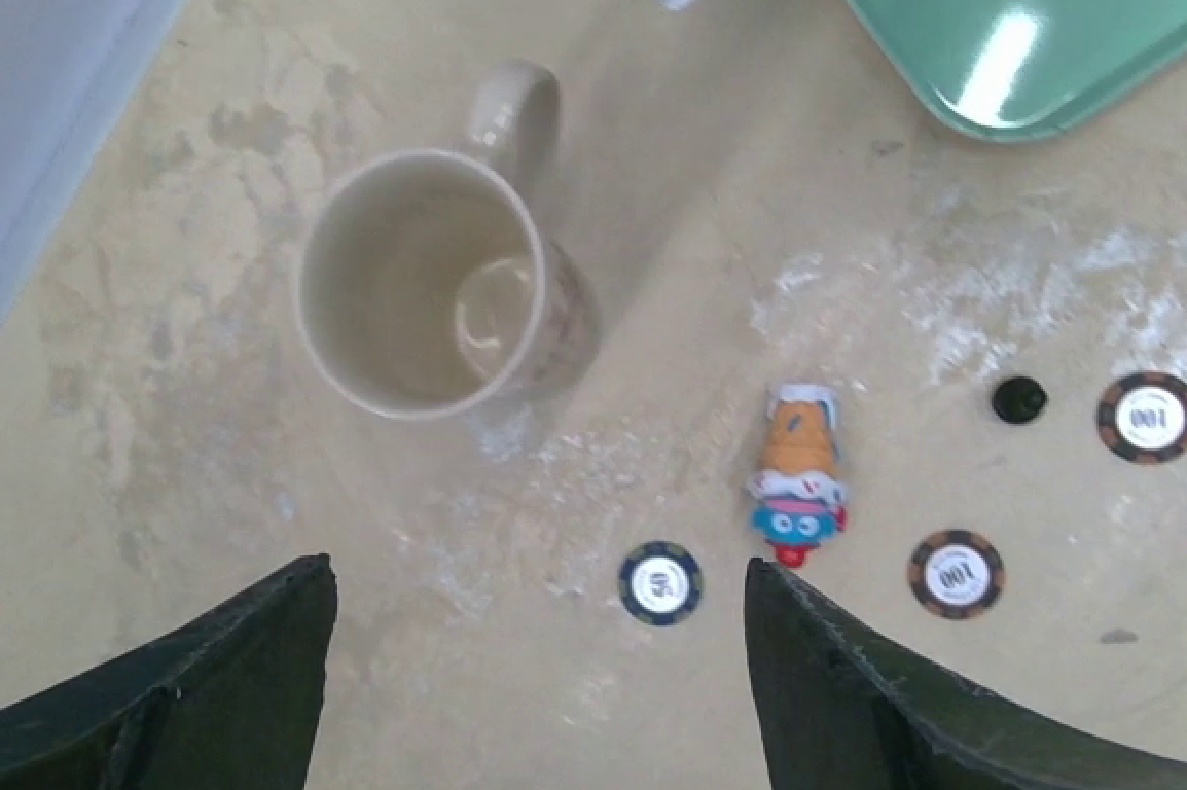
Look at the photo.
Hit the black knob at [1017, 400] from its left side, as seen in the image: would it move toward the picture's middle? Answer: No
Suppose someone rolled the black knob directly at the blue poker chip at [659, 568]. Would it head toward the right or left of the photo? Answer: Left
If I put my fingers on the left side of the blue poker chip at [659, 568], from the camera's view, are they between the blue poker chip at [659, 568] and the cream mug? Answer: Yes
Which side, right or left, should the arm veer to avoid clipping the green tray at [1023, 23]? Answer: Left
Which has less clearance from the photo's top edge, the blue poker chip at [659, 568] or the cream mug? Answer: The cream mug
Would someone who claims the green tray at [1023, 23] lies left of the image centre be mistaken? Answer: Yes
